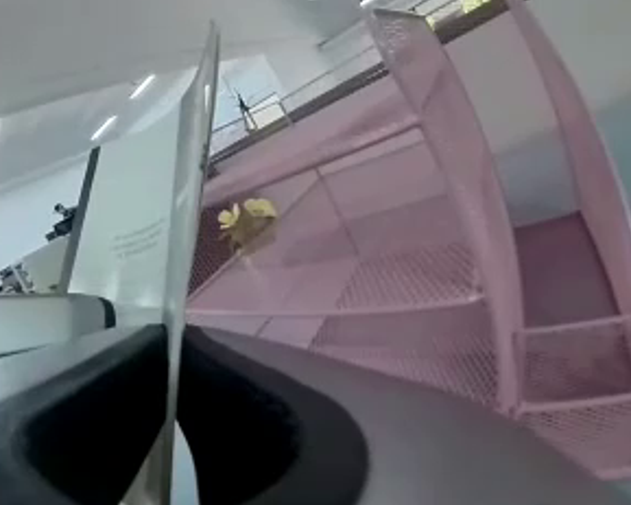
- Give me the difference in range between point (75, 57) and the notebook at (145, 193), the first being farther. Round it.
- 1.9 m
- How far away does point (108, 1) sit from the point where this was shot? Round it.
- 2.2 m
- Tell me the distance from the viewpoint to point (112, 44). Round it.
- 2.3 m
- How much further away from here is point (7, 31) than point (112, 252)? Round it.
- 1.3 m
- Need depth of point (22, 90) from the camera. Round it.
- 1.7 m
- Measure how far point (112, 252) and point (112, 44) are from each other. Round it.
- 3.4 m
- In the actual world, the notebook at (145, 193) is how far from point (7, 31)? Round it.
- 3.2 m
